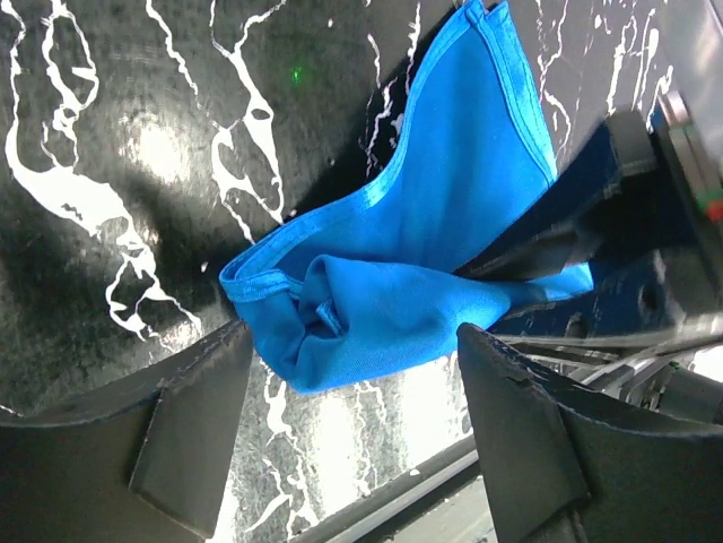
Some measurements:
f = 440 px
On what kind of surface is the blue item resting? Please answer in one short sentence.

The blue item is resting on a glossy black surface with white, marble-like veins.

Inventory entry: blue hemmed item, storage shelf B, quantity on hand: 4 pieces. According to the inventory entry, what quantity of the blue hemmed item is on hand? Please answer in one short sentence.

The inventory entry lists 4 pieces on hand.

Work out how far the spot at pixel 164,77 is from the napkin @ 395,283.

~100 mm

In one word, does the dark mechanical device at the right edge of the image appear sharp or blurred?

Blurred

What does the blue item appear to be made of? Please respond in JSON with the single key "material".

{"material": "fabric"}

